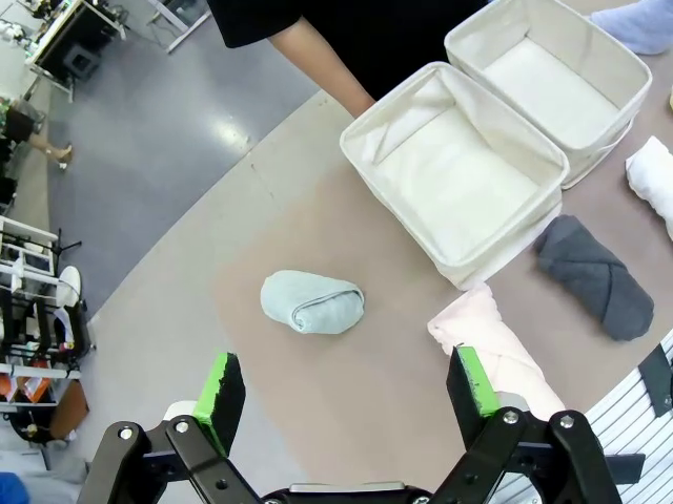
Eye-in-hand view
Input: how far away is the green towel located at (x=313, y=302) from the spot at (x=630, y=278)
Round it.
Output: roughly 44 centimetres
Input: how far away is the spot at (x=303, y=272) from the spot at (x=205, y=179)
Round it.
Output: roughly 172 centimetres
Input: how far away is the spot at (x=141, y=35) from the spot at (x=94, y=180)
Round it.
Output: roughly 172 centimetres
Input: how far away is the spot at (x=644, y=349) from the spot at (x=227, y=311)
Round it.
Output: roughly 73 centimetres
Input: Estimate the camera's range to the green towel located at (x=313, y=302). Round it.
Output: roughly 53 centimetres
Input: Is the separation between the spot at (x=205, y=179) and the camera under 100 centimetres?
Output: no
